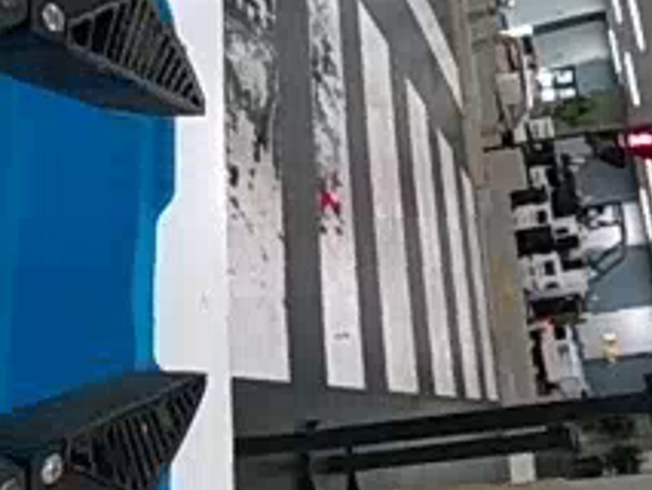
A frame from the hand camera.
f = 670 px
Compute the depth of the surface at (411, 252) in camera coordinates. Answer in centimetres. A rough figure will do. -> 406
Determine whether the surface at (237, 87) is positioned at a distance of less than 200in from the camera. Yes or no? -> yes
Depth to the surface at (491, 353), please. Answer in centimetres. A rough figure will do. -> 622
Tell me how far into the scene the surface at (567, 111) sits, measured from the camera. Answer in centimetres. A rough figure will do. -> 828
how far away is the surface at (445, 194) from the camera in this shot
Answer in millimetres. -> 5308
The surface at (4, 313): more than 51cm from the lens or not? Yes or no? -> no
